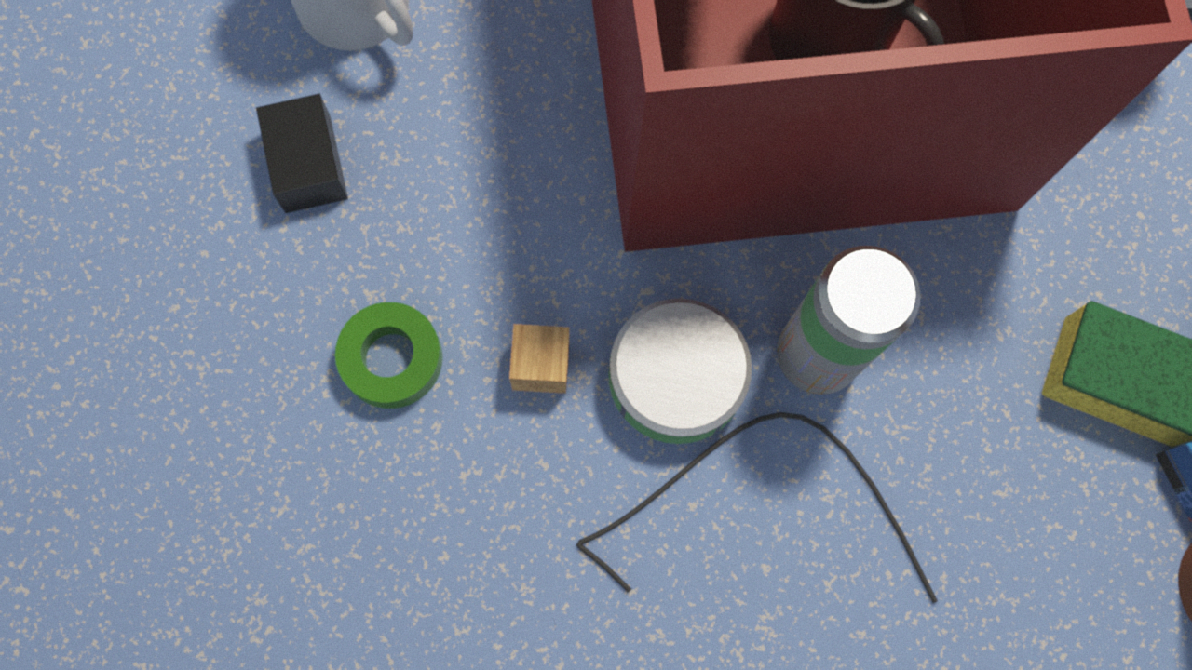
Input: Q: distance between the can seen at (679, 370) and the mug seen at (844, 26) in mm? Format: JSON
Output: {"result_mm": 231}
Input: What is the depth value of the mug seen at (844, 26) in mm? Format: JSON
Output: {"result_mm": 687}
Input: From this vantage point, how far off is the can seen at (679, 370) in mm? Format: JSON
Output: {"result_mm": 677}
